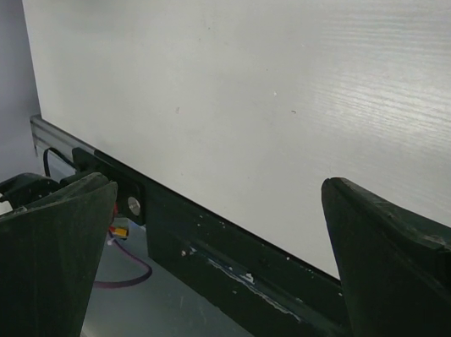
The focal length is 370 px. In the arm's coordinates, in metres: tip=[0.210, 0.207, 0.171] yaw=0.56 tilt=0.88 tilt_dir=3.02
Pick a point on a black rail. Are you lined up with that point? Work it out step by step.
Black rail: pixel (231, 252)
Spot straight below the gripper: (375, 99)
Offset right in the image ≈ -0.134 m
Offset up in the image ≈ -0.211 m
Image right, in the arm's axes = (cos(yaw), sin(yaw)) = (cos(0.56), sin(0.56)) = (0.847, 0.531)
Image up, in the arm's axes = (-sin(yaw), cos(yaw)) = (-0.531, 0.847)
Move = offset right × image right + offset up × image up = -0.134 × (0.847, 0.531) + (-0.211) × (-0.531, 0.847) = (-0.001, -0.250) m
New position = tip + move = (0.210, 0.207) + (-0.001, -0.250) = (0.209, -0.043) m
Distance to move = √((-0.001)² + (-0.250)²) = 0.250 m
Lined up (within 0.02 m)? 0.250 ≥ 0.02, so no
